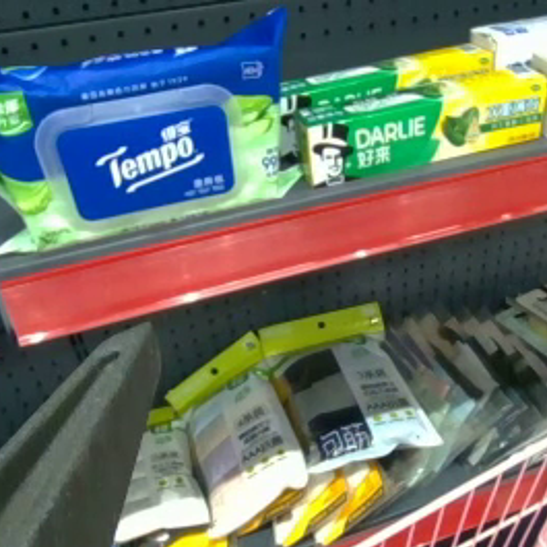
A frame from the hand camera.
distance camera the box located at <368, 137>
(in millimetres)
474
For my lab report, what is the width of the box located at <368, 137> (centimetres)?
5.2
